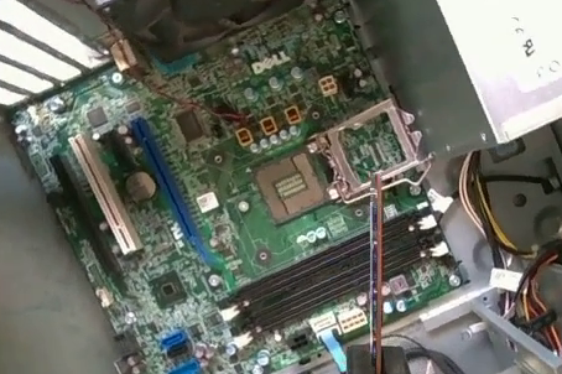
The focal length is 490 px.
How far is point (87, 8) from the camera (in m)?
0.25
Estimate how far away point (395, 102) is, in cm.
34.9
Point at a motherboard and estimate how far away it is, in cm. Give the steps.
Position in the image: (207, 178)
Edge pixels: (86, 269), (410, 129)
Span in pixels = √((410 − 86)² + (269 − 129)²) = 353 px
Real span ≈ 24.6 cm
Distance from the camera = focal length × real span / span in pixels = 490 × 24.6 / 353 = 34.1 cm
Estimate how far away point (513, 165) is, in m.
0.36
